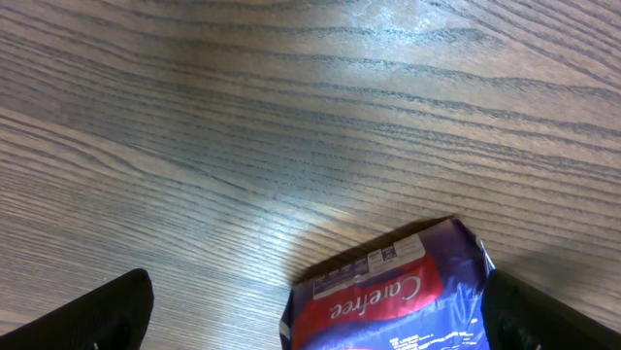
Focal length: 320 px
Q1. Need the closer of the spot at pixel (485,218) and the spot at pixel (343,28) to the camera.
A1. Going with the spot at pixel (343,28).

Q2. Need depth of the spot at pixel (496,154) from the camera.
A2. Depth: 18.2 centimeters.

Q3. Measure how far the spot at pixel (313,215) and the spot at pixel (496,154) are from each other.
A3. About 11.3 centimeters apart.

Q4. I want to know how far the spot at pixel (313,215) is from the camera.
A4. 19.8 centimeters from the camera.

Q5. Looking at this photo, what's the depth of the spot at pixel (160,205)?
A5. It's roughly 19.3 centimeters from the lens.

Q6. Identify the one closer to the camera: the spot at pixel (106,40) or the spot at pixel (305,265).
A6. The spot at pixel (106,40) is closest.

